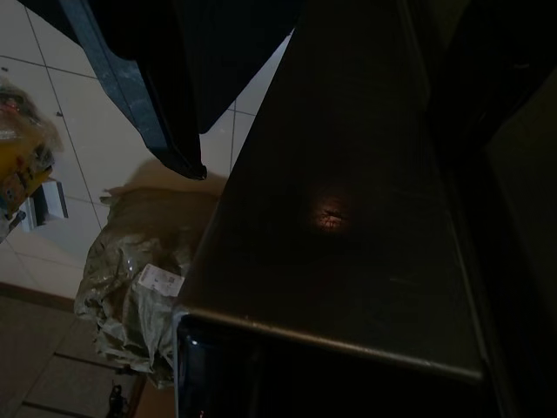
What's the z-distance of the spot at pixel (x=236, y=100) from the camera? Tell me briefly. About 91.6 centimeters from the camera.
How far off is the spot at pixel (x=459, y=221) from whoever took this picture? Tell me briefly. Depth: 7.9 centimeters.
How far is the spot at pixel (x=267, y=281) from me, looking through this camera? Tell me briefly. Close to 6.5 centimeters.
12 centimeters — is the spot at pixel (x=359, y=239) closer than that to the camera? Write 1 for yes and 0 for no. 1
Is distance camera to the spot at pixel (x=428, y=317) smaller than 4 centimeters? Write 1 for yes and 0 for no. 0
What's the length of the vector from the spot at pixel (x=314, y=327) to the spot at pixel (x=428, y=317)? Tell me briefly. approx 2.2 centimeters
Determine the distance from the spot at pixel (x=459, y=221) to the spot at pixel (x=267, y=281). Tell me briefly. Looks like 4.7 centimeters.
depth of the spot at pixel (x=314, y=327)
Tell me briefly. The depth is 6.0 centimeters.
